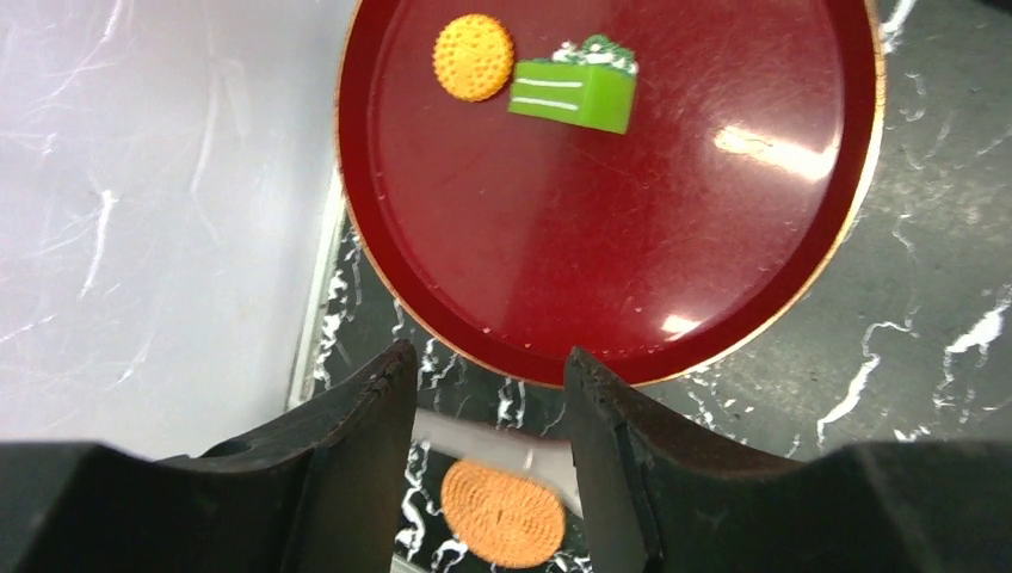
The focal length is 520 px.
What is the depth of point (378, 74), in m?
0.335
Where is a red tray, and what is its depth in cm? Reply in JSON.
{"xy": [630, 245], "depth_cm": 31.1}
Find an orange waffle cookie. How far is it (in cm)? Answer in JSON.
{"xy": [504, 513], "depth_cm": 39.1}
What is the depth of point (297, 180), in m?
0.384
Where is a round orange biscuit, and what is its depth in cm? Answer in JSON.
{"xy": [473, 54], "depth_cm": 30.0}
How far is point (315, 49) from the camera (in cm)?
35.0
